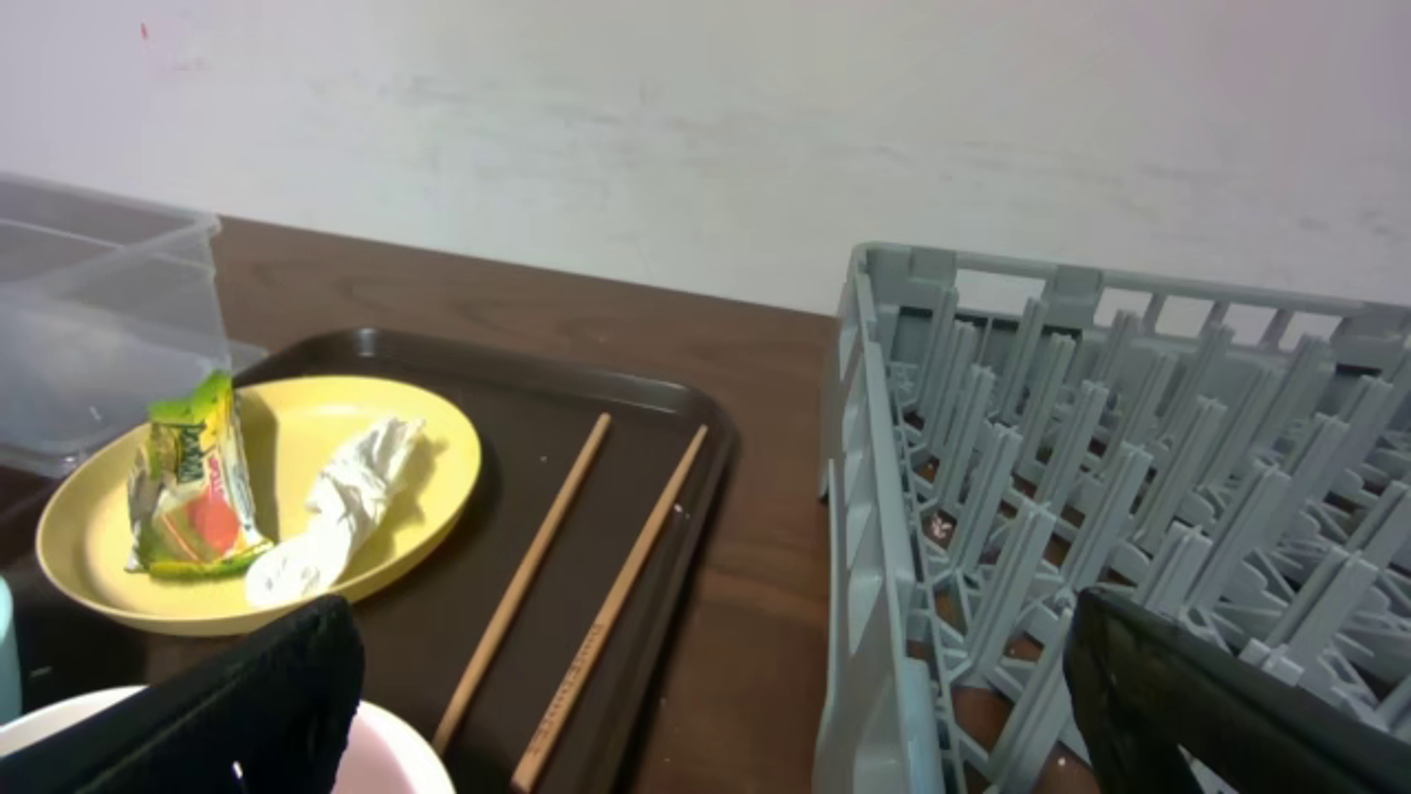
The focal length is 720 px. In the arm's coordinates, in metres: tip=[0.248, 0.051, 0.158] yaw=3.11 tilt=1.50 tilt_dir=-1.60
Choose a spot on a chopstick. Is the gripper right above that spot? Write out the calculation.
Chopstick: at (501, 618)
Where the gripper would land: below the image
Gap right in the image ≈ -0.077 m
Gap up in the image ≈ 0.152 m
Image right, in the arm's axes = (cos(yaw), sin(yaw)) = (cos(3.11), sin(3.11)) = (-1.000, 0.032)
Image up, in the arm's axes = (-sin(yaw), cos(yaw)) = (-0.032, -1.000)
Move = gap right × image right + gap up × image up = -0.077 × (-1.000, 0.032) + 0.152 × (-0.032, -1.000) = (0.072, -0.154) m
Target = tip + move = (0.248, 0.051) + (0.072, -0.154) = (0.320, -0.103) m
Length of the move = √(0.072² + (-0.154)²) = 0.170 m
Lined up (within 0.02 m)? 0.170 ≥ 0.02, so no
